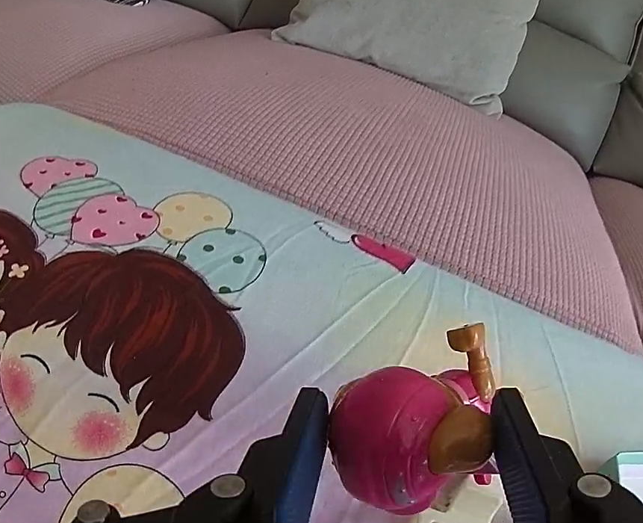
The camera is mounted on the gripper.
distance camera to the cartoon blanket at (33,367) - 8 inches
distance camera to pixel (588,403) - 11 inches
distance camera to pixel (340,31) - 27 inches
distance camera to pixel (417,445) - 4 inches
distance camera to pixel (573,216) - 20 inches
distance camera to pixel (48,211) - 11 inches
